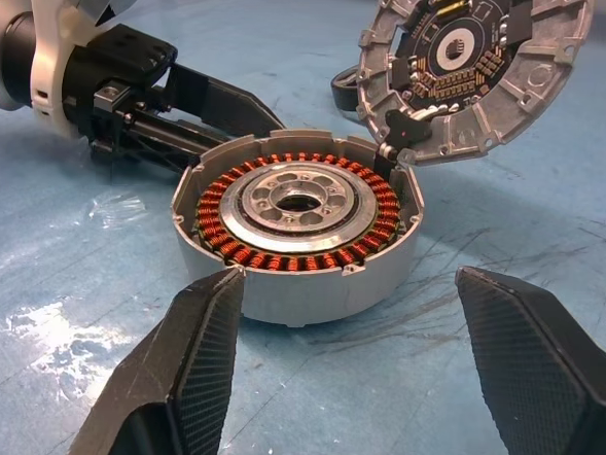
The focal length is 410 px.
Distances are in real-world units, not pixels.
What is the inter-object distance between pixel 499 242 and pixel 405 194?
54mm

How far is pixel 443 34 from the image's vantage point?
0.543 ft

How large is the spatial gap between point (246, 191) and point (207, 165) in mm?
23

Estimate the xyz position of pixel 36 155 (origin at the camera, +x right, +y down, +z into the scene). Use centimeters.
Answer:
(-15.9, -4.3, 24.2)

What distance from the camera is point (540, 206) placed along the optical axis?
0.203m

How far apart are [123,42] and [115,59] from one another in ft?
0.053

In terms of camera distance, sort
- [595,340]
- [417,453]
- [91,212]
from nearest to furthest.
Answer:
[417,453]
[595,340]
[91,212]

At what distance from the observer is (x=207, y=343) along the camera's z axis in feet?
0.240

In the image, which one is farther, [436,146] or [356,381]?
[436,146]

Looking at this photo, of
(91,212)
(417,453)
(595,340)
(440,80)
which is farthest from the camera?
(91,212)

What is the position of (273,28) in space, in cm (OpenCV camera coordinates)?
(-3.4, -22.6, 46.4)

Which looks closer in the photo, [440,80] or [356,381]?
[356,381]

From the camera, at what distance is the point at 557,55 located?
0.128m

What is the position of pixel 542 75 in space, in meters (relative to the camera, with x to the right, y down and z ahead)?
(0.079, -0.050, 0.133)

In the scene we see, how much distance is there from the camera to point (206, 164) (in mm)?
172

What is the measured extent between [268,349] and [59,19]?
165 mm

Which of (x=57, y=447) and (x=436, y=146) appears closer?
(x=57, y=447)

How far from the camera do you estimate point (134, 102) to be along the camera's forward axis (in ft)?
0.650

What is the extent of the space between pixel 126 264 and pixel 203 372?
0.393 ft

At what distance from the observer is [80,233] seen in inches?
7.42

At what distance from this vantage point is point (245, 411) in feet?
0.417

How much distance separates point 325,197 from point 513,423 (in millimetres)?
103

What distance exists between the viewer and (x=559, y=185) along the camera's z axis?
0.711ft
